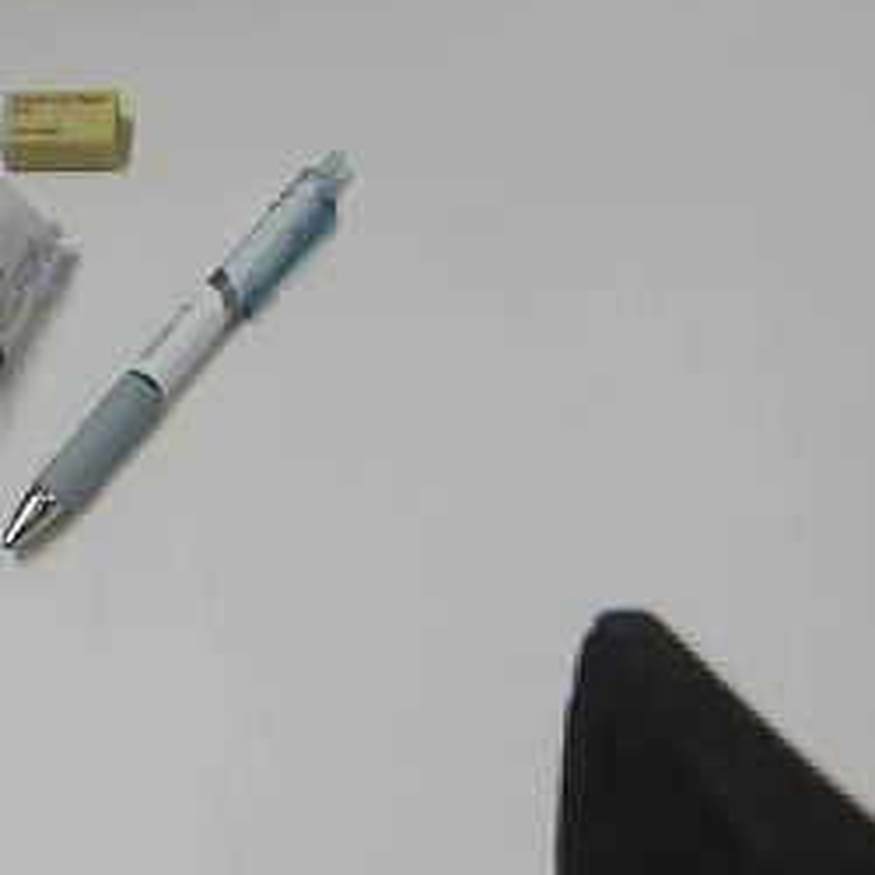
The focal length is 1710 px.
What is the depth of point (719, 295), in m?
0.43
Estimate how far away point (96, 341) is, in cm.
43.4
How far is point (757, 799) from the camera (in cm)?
9.2
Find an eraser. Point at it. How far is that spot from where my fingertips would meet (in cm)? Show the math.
Where the fingertips would meet: at (270, 754), depth ≈ 12.1 cm
Eraser: at (57, 127), depth ≈ 46.9 cm
Forward = object depth − fingertip depth = 46.9 − 12.1 = 34.8 cm
Right of the fingertips ≈ -6.1 cm
Down from the fingertips ≈ -9.8 cm
Straight-line distance = √(forward² + right² + down²) = √(34.8² + (-6.1)² + (-9.8)²) = 36.7 cm
